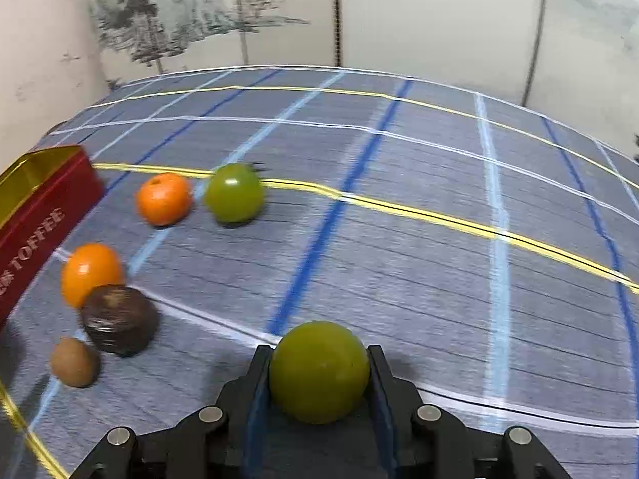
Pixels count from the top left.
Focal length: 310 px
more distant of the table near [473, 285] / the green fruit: the table
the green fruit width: 3.3cm
